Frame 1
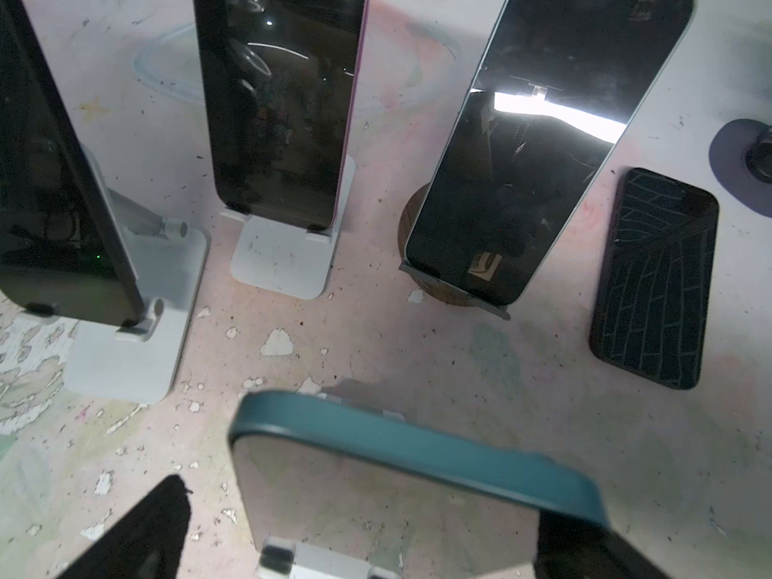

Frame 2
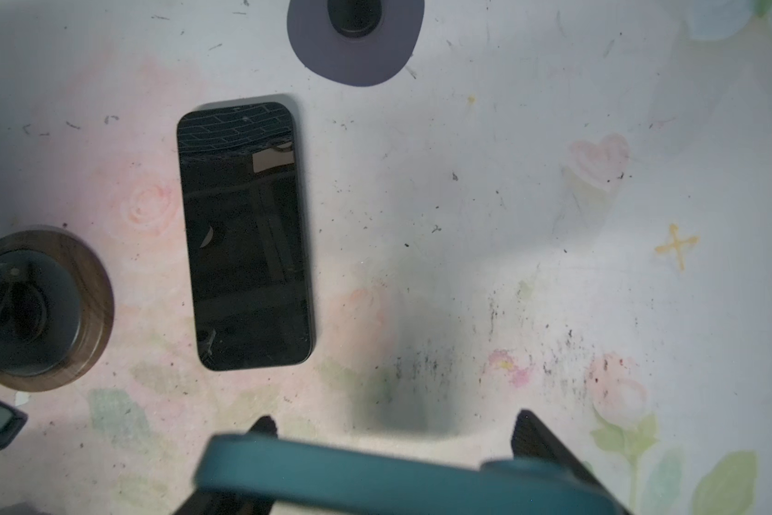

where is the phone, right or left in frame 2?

left

